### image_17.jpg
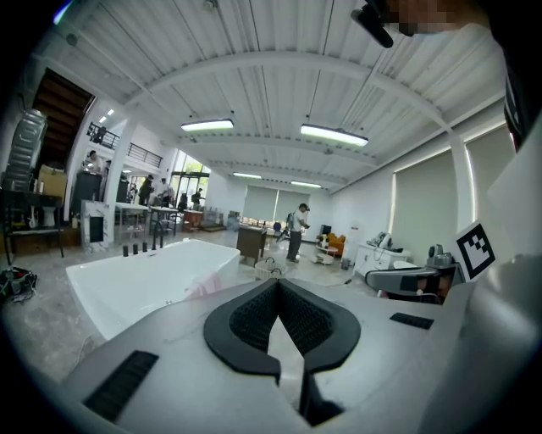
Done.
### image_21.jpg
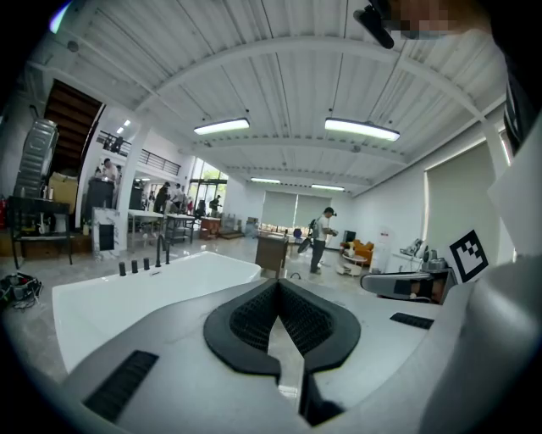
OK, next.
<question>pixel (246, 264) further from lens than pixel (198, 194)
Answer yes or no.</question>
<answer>no</answer>
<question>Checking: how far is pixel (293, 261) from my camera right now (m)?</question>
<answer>around 3.43 m</answer>
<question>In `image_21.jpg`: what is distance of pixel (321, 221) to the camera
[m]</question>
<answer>around 2.92 m</answer>
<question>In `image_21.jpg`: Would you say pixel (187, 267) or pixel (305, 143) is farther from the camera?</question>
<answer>pixel (305, 143)</answer>
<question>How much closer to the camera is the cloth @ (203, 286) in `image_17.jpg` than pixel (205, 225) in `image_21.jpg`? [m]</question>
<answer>3.39 m</answer>
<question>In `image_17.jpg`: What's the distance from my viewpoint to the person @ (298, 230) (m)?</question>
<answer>around 3.27 m</answer>
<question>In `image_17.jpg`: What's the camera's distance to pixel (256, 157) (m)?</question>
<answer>around 3.98 m</answer>
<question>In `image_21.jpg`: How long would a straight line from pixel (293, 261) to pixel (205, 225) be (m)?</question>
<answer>around 3.11 m</answer>
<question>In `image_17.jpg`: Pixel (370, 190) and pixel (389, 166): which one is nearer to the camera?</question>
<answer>pixel (389, 166)</answer>
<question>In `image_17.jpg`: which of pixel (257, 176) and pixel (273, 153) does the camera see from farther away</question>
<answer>pixel (257, 176)</answer>
